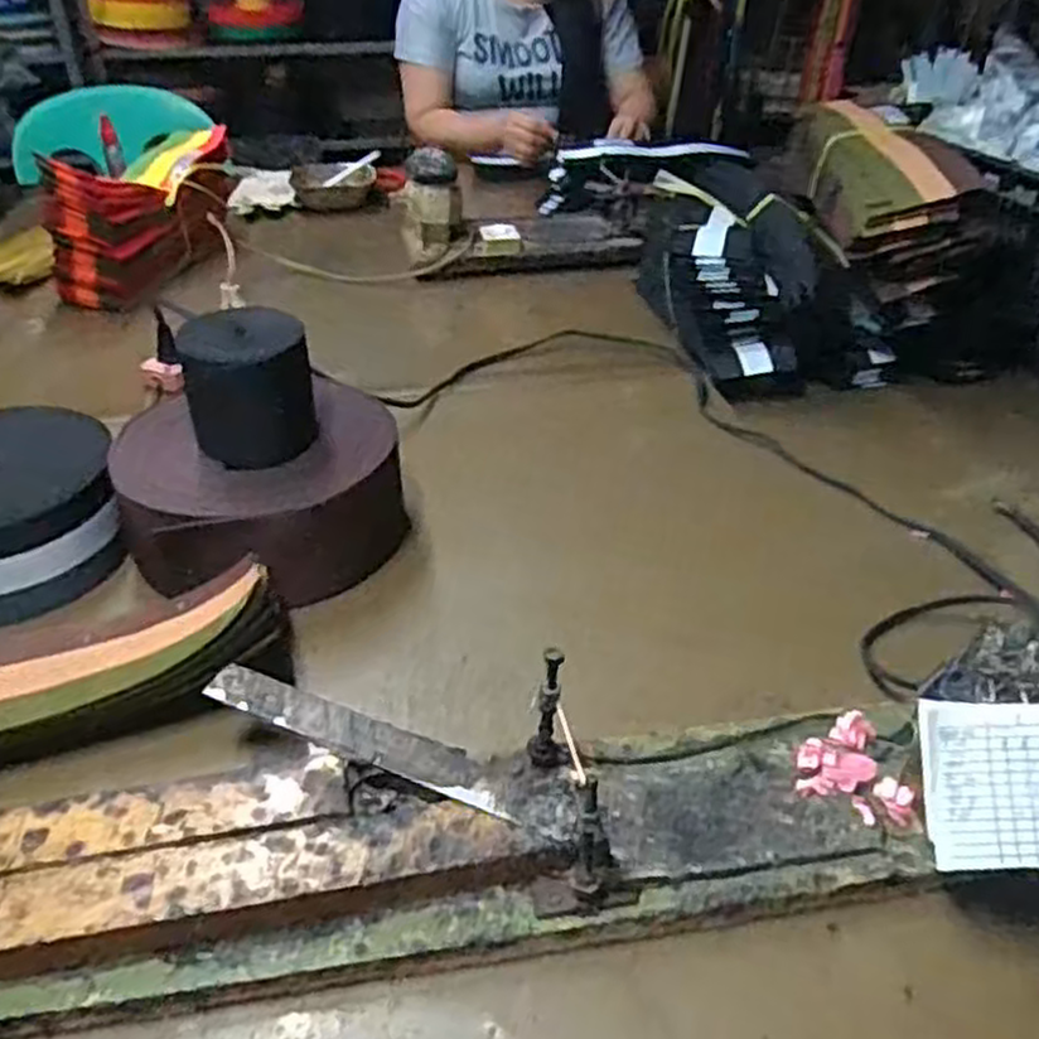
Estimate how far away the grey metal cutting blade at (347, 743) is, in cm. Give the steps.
Edge pixels: (204, 693), (511, 814)
True size ≈ 17.1 cm
Size in the image = √((511 − 204)² + (814 − 693)²) = 330 px
Focal length ≈ 920 px
Distance = focal length × true size / size in the image = 920 × 17.1 / 330 = 47.7 cm
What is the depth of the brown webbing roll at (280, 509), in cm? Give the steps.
Edge pixels: (112, 484), (402, 484)
True size ≈ 20.7 cm
Size in the image = 402 − 112 = 290 px
Distance = focal length × true size / size in the image = 920 × 20.7 / 290 = 65.7 cm
